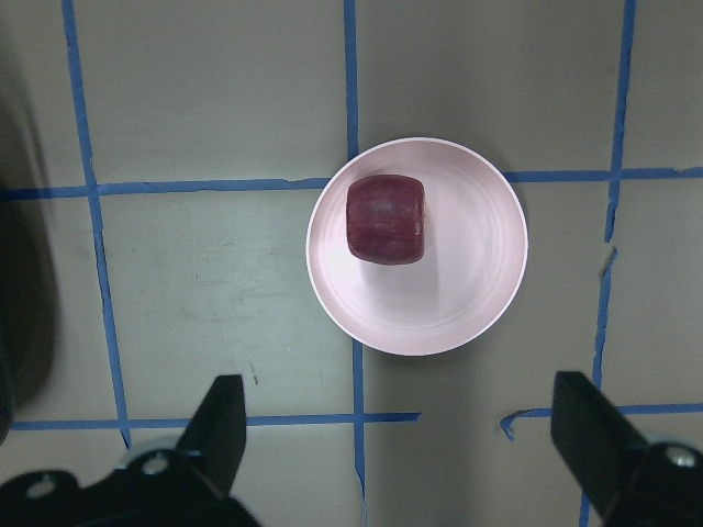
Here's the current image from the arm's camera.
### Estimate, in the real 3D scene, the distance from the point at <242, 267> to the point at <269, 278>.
0.028 m

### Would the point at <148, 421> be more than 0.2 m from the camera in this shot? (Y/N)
Y

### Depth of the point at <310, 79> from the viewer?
0.450 m

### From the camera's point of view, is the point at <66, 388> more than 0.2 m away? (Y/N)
Y

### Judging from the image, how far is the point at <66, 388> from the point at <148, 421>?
0.087 m

